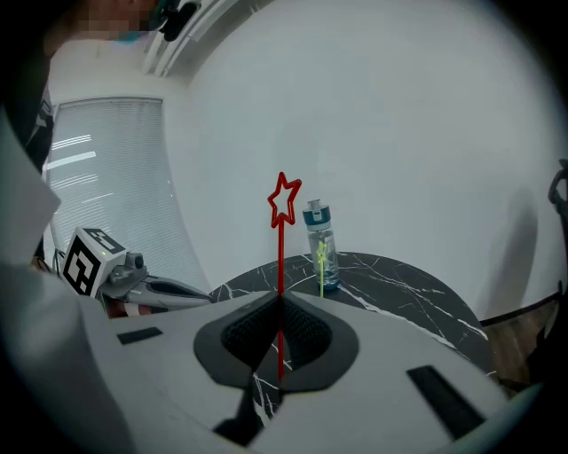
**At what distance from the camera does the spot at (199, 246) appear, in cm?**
106.9 cm

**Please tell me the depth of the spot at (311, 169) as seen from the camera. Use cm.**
60.2 cm

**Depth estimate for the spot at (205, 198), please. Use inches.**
35.2 in

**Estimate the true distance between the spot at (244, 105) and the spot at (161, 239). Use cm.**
115.7 cm

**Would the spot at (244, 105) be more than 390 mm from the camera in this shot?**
yes

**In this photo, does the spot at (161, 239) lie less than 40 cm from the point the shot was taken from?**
no

